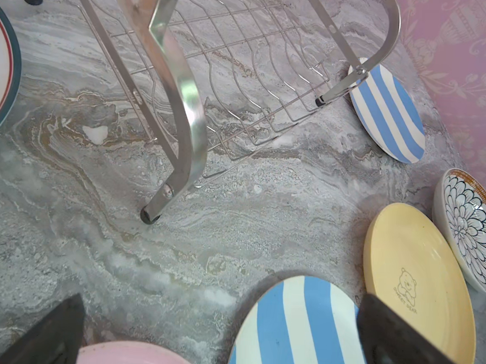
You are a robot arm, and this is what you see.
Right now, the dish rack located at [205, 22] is 35.9 cm from the gripper tips.
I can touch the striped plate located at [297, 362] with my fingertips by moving 7.3 cm to the right, 20.0 cm down and 9.0 cm forward.
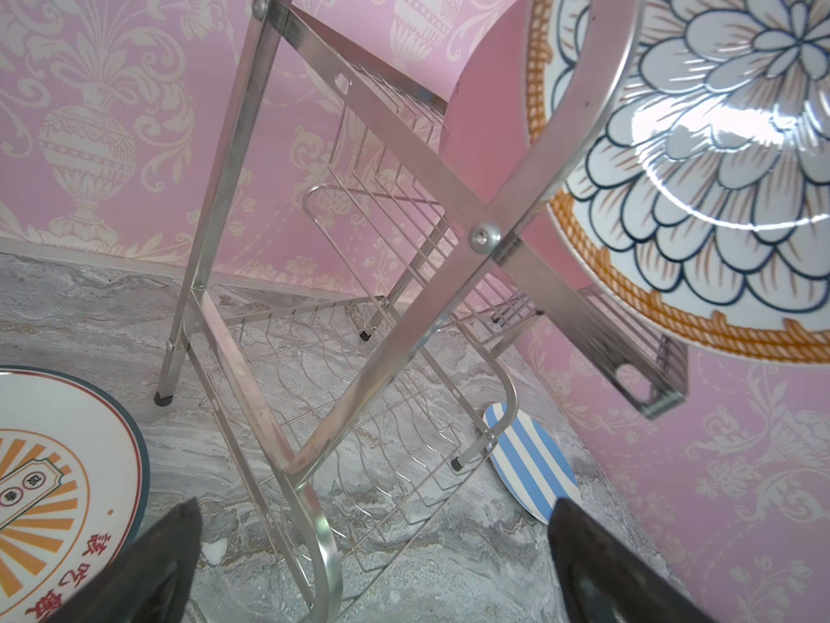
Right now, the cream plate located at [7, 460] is 32.4 cm from the gripper tips.
